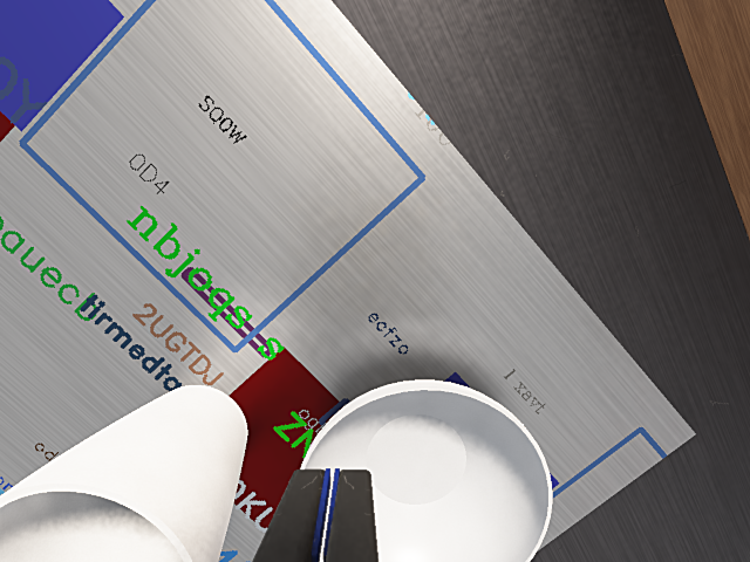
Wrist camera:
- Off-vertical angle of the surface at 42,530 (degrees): 7
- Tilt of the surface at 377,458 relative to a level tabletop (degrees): 0
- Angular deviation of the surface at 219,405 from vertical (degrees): 10
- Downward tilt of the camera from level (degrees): 79
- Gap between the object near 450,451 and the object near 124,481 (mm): 28
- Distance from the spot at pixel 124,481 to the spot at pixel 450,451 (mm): 168
